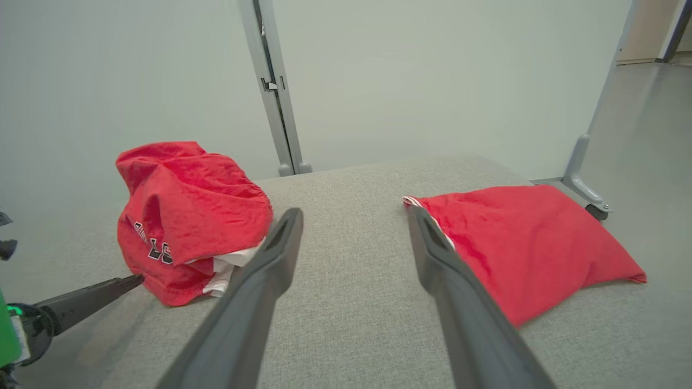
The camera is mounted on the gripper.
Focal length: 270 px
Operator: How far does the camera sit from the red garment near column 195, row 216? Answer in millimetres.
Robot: 267 millimetres.
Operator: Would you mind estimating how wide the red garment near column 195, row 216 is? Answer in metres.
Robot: Roughly 0.165 metres.
